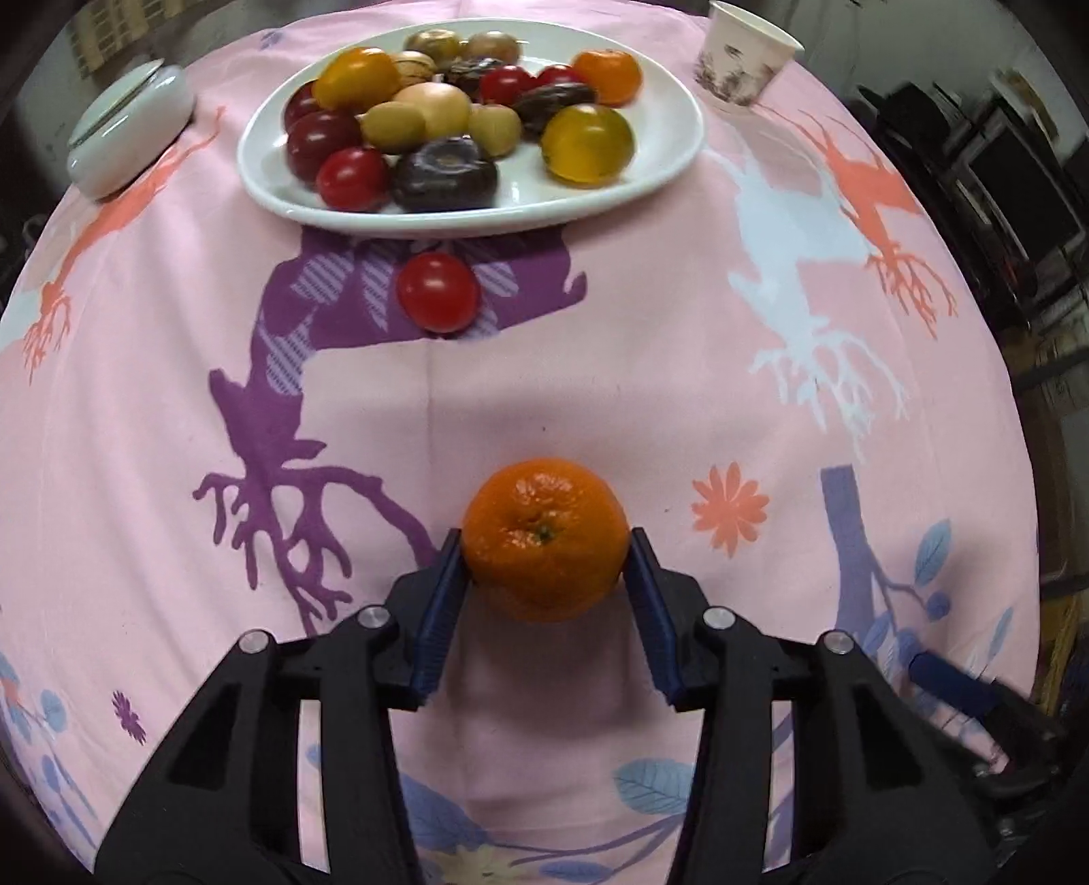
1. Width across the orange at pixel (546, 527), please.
About 4.3 centimetres, judging by the image.
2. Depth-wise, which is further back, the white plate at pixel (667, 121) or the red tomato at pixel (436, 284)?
The white plate, I'd say.
